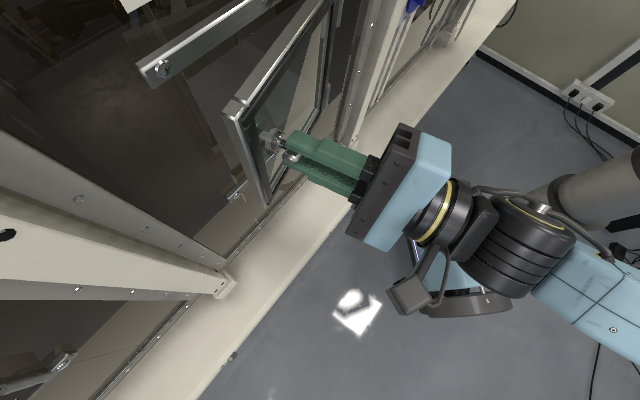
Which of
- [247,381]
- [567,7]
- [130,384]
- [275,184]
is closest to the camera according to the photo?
[275,184]

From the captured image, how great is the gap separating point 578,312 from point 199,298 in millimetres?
554

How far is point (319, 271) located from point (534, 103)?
6.106 ft

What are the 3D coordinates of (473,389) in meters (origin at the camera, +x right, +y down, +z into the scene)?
(0.680, 0.840, 1.167)

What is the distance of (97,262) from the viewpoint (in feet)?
0.598

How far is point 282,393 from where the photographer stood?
3.627ft

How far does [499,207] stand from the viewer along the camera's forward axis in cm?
21.6

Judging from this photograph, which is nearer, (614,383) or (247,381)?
(247,381)

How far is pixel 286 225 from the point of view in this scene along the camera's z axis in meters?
0.591

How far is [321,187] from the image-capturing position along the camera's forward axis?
63.1 centimetres

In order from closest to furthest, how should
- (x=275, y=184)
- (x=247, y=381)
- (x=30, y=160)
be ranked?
(x=30, y=160) → (x=275, y=184) → (x=247, y=381)

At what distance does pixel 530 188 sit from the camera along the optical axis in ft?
5.123

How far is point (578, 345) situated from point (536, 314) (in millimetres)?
221

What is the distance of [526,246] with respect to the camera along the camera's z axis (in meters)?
0.204

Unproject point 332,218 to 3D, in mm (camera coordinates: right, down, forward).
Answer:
(29, 43, 605)

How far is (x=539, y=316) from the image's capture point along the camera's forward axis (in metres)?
1.302

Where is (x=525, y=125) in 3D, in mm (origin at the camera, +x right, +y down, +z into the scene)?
(1351, -490, 1731)

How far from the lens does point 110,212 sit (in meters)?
0.187

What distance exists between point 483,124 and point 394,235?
1.839m

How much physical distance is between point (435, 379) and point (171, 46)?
1.476 m

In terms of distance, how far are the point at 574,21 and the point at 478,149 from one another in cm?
86.0

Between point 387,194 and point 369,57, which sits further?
point 369,57

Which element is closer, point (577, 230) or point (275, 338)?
point (577, 230)
